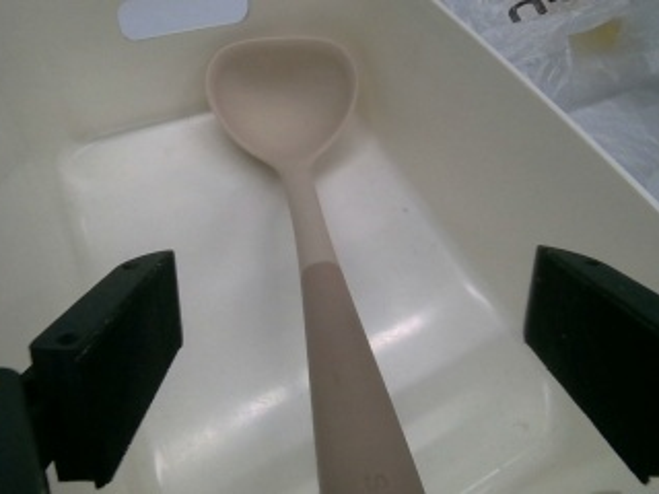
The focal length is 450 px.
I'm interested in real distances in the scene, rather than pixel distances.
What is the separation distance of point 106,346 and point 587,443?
8.03 inches

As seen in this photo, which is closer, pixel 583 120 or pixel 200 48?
pixel 200 48

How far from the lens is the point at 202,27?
0.790ft

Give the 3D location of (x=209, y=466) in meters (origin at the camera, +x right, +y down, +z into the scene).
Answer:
(-0.048, 0.088, 0.175)

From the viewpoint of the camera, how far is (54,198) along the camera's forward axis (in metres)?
0.220

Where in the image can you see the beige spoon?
(314, 237)

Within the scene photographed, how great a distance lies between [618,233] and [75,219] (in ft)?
0.809

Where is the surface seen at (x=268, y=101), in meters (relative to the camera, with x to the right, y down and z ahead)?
(-0.036, -0.086, 0.262)

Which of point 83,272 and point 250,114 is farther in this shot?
point 250,114

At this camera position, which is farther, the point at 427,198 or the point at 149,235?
the point at 427,198

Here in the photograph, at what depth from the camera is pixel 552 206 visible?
0.191m

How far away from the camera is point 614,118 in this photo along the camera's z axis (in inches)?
13.34

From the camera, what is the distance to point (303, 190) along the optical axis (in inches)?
8.88

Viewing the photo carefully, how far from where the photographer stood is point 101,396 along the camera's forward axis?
6.8 centimetres

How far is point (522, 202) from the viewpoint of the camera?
204 millimetres

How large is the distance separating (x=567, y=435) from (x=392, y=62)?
203 millimetres

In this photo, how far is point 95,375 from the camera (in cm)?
6.6

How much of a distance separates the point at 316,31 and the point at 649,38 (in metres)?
0.252
